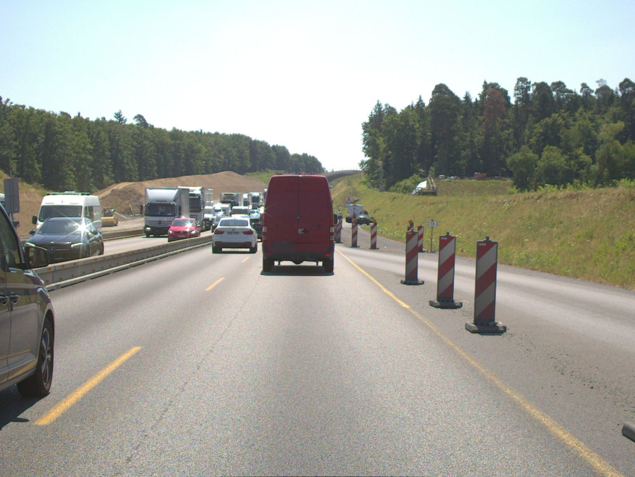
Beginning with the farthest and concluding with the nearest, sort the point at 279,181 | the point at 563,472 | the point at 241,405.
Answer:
the point at 279,181 → the point at 241,405 → the point at 563,472

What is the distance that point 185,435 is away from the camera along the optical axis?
9.47 metres

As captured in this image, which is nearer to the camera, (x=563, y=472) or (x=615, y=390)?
(x=563, y=472)

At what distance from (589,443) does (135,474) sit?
3187mm

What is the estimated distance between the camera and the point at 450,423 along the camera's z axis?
33.2 ft

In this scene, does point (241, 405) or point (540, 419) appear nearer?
point (540, 419)

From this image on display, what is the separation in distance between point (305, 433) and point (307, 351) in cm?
570

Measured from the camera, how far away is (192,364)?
1372cm

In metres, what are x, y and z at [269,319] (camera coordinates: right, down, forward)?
(-0.68, 1.15, 19.37)

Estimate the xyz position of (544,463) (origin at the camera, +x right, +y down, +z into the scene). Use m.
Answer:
(1.40, 1.38, 8.39)

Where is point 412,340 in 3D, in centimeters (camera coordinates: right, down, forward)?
(116, 123, 1660)

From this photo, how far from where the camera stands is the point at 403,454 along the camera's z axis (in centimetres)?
857

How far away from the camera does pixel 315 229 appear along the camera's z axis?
116 feet

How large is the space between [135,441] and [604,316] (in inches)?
528

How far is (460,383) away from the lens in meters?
12.5

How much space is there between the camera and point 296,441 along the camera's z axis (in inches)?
361

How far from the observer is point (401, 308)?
2234cm

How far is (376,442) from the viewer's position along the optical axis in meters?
9.13

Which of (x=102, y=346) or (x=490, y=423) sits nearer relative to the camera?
(x=490, y=423)

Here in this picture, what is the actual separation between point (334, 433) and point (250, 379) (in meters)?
3.19

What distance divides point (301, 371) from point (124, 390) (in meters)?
2.20

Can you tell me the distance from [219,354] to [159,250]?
29886mm

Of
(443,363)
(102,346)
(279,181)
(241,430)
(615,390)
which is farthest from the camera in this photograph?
(279,181)
